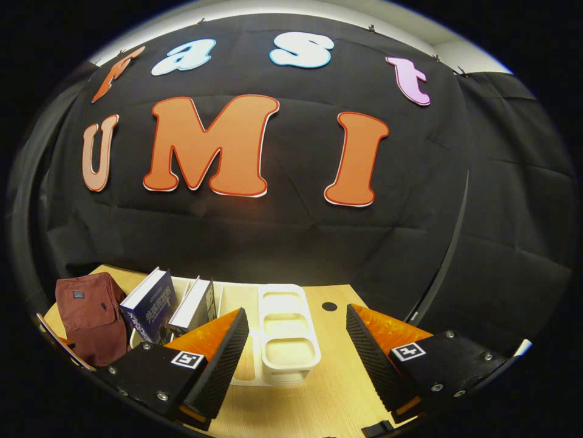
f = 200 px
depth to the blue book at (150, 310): 9.7 inches
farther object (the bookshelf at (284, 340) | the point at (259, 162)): the point at (259, 162)
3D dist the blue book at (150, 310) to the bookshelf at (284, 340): 10.3 inches
